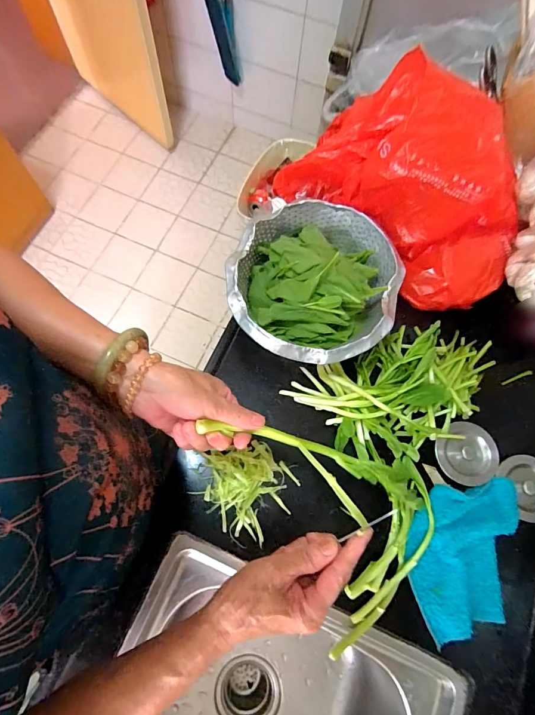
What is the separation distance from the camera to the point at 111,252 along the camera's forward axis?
1.598m

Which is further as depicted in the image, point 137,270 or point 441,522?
point 137,270

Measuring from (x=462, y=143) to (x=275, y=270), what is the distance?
0.832ft

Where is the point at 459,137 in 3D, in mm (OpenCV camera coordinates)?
(208, -236, 407)

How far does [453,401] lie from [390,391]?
0.090m

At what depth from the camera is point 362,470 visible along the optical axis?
0.374 m

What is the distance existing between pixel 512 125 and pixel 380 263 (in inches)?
10.47

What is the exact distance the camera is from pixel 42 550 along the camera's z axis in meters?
0.190

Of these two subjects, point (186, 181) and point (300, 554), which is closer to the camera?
point (300, 554)

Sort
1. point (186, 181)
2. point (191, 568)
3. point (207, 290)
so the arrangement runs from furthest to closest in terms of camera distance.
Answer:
1. point (186, 181)
2. point (207, 290)
3. point (191, 568)

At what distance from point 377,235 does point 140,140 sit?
173.1cm

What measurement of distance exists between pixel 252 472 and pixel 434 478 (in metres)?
0.258

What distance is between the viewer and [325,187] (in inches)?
22.04

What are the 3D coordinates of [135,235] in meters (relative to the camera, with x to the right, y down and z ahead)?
(-0.601, -0.546, 1.606)

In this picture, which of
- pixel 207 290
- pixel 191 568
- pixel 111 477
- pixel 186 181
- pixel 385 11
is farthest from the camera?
pixel 186 181

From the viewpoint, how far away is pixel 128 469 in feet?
1.000

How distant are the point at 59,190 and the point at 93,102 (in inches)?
19.87

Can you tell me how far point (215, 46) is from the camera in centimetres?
150.6

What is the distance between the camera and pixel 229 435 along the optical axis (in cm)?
35.3

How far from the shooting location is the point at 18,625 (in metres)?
0.162

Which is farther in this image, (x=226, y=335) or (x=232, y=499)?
(x=226, y=335)

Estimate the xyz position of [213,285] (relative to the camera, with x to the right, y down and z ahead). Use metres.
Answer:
(-0.230, -0.297, 1.505)

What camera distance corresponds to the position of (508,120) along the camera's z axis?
0.536 metres
